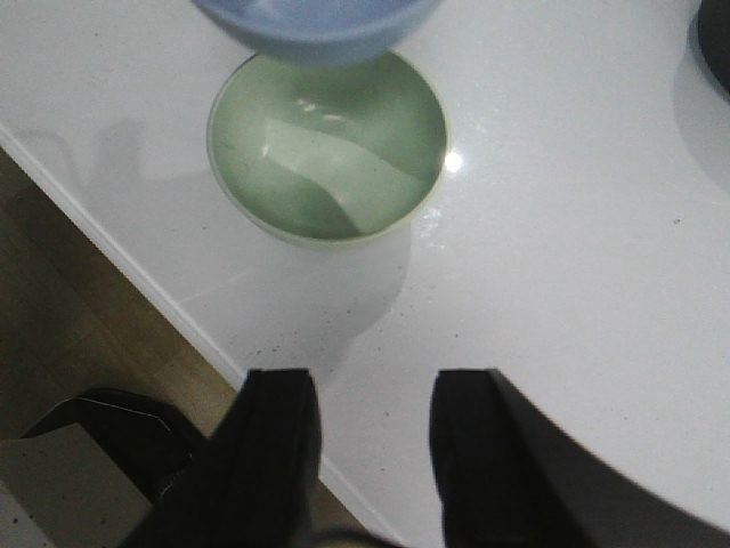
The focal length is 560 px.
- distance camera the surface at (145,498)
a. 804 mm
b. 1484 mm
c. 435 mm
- a
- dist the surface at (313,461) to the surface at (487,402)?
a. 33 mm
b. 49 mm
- a
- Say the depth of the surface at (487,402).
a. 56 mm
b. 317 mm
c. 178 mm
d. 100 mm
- d
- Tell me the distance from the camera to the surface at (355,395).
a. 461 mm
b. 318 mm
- b
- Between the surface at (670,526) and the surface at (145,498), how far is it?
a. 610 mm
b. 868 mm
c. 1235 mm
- b
